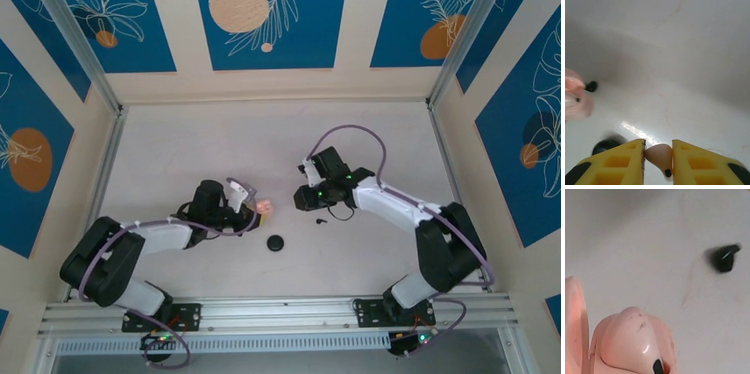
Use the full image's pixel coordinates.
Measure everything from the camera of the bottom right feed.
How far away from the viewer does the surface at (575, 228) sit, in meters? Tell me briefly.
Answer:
The distance from the camera to the surface at (575, 228) is 0.205 m.
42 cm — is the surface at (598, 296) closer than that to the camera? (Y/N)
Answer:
Y
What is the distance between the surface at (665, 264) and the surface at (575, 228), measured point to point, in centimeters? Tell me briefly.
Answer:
Straight-line distance, the surface at (665, 264) to the surface at (575, 228): 5.6 cm.
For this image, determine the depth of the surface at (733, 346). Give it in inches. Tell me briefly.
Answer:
The surface at (733, 346) is at a depth of 8.6 in.
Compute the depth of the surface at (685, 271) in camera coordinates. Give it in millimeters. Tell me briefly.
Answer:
The surface at (685, 271) sits 232 mm from the camera.
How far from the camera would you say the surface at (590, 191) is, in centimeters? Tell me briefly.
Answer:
The range from the camera to the surface at (590, 191) is 22.6 cm.
